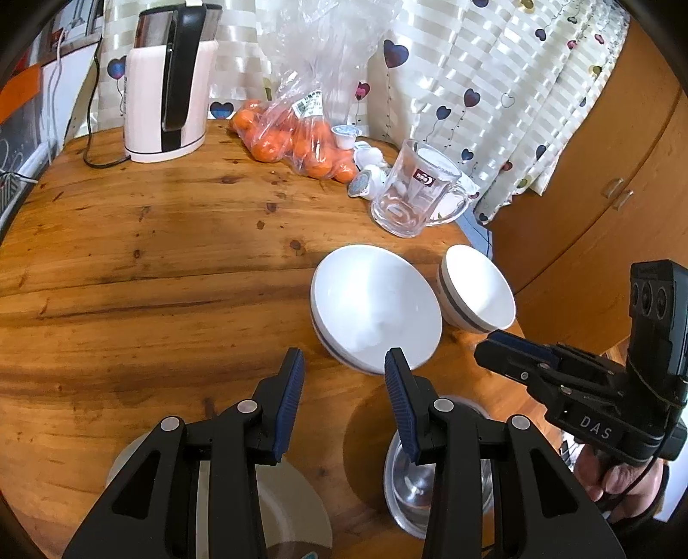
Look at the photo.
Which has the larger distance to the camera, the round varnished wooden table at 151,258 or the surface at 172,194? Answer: the surface at 172,194
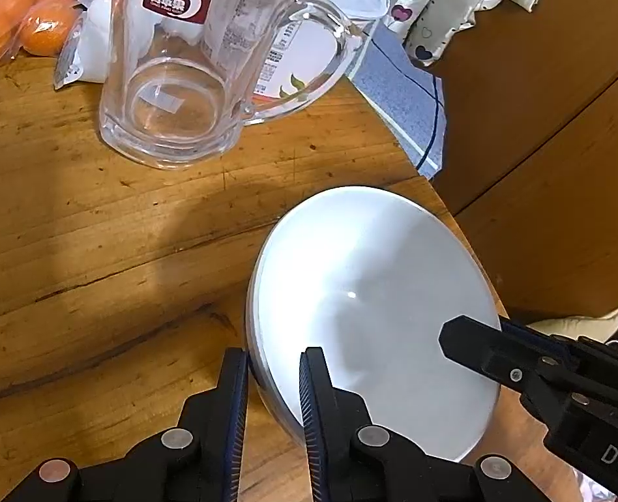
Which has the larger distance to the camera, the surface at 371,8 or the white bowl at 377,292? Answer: the surface at 371,8
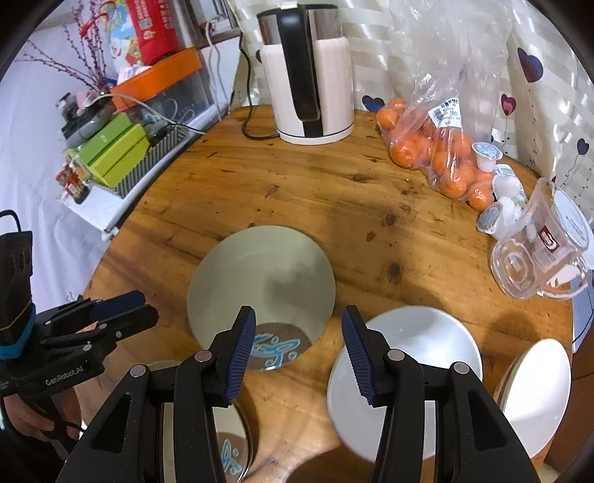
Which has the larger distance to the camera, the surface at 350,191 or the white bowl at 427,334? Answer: the surface at 350,191
